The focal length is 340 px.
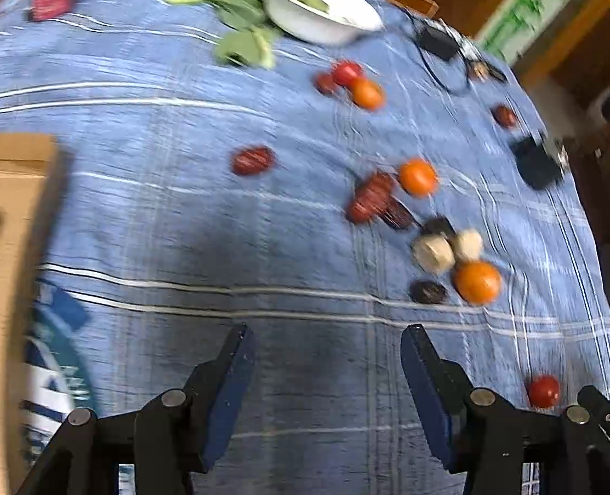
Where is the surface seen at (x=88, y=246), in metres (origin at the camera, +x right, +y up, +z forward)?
(-0.136, 0.000, 0.180)

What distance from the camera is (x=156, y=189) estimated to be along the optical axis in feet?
0.699

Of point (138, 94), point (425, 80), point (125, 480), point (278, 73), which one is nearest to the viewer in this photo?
point (125, 480)

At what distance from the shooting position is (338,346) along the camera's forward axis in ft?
0.667

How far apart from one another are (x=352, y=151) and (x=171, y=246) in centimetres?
16.8

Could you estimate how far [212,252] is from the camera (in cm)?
20.6

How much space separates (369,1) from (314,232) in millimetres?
479

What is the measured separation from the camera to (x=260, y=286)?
8.09 inches

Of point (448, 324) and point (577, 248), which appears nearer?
point (448, 324)

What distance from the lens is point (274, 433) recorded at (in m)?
0.169

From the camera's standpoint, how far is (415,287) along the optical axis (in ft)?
0.759

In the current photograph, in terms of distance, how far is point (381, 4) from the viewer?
18.33 inches

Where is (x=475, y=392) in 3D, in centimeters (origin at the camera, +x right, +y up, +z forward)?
(4.3, -3.7, 7.2)

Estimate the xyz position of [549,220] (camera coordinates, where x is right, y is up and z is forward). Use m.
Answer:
(0.309, 0.033, 0.344)

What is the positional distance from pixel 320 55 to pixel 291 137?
158mm

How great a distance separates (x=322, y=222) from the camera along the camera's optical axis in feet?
0.791

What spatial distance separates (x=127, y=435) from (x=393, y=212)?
22.8cm

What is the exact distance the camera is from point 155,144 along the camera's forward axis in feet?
0.742

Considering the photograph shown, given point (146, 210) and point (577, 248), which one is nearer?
point (146, 210)

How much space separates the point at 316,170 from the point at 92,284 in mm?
181

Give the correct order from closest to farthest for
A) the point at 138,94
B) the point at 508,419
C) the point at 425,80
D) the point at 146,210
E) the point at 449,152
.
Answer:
the point at 508,419 → the point at 146,210 → the point at 138,94 → the point at 449,152 → the point at 425,80

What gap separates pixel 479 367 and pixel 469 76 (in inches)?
17.57
